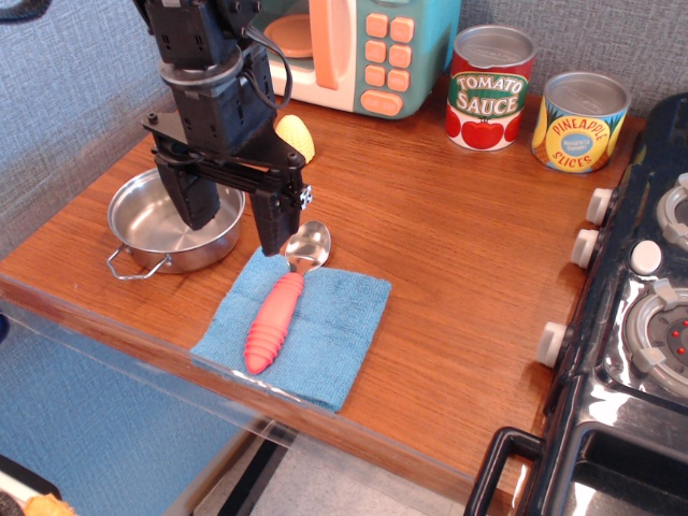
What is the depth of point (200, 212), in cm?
39.3
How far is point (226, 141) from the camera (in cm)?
32.8
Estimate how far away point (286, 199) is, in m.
0.341
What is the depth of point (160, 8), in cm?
28.7
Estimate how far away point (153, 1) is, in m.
0.286
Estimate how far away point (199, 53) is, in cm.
29.9
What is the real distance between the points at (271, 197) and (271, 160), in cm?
1.9
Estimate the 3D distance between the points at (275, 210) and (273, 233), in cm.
1.7
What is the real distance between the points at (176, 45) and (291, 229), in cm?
12.1
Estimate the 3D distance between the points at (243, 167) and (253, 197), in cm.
2.5
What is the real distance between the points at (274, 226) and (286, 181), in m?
0.025
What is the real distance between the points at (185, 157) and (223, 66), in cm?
7.6
